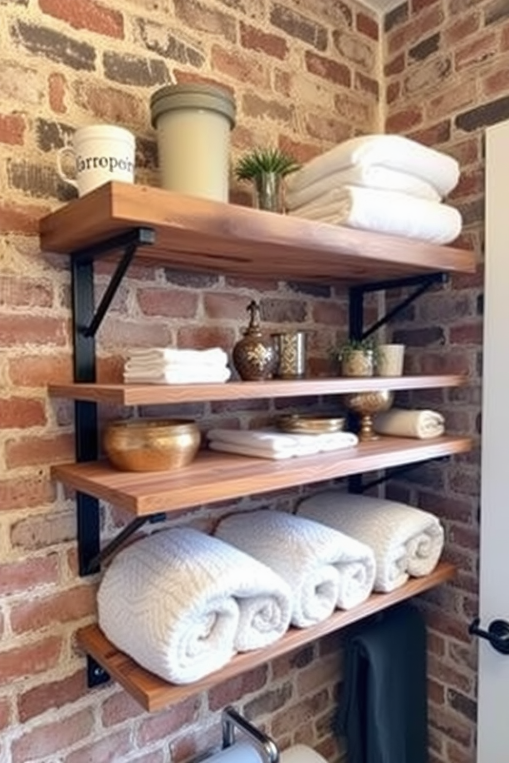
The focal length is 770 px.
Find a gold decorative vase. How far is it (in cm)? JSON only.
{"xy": [254, 350], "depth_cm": 137.6}
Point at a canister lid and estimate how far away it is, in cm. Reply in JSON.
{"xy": [192, 100], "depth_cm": 122.4}
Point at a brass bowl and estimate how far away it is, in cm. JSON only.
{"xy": [151, 444], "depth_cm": 119.9}
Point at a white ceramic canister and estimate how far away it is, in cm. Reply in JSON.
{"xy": [193, 138], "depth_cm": 123.6}
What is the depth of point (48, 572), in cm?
129.1
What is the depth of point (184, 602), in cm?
113.6
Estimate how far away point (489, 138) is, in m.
1.55
